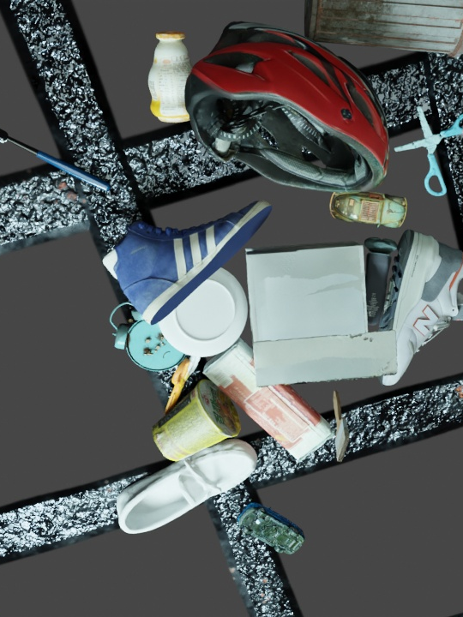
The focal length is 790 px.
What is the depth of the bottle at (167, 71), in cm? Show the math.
Edges: (171, 31), (167, 123)
Actual span across the view ≈ 11.7 cm
Span in the image = √((171 − 167)² + (123 − 31)²) = 92 px
Depth = focal length × actual span ÷ span in the image = 790 × 11.7 ÷ 92 = 100.5 cm
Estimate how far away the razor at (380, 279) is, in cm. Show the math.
Edges: (374, 237), (378, 329)
Actual span across the view ≈ 13.6 cm
Span in the image = √((378 − 374)² + (329 − 237)²) = 92 px
Depth = focal length × actual span ÷ span in the image = 790 × 13.6 ÷ 92 = 116.8 cm
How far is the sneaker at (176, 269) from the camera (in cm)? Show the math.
Edges: (142, 315), (268, 202)
Actual span across the view ≈ 23.4 cm
Span in the image = √((268 − 142)² + (315 − 202)²) = 169 px
Depth = focal length × actual span ÷ span in the image = 790 × 23.4 ÷ 169 = 109.4 cm
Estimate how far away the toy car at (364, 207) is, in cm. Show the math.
Edges: (329, 202), (406, 213)
Actual span across the view ≈ 11.0 cm
Span in the image = √((406 − 329)² + (213 − 202)²) = 78 px
Depth = focal length × actual span ÷ span in the image = 790 × 11.0 ÷ 78 = 111.4 cm
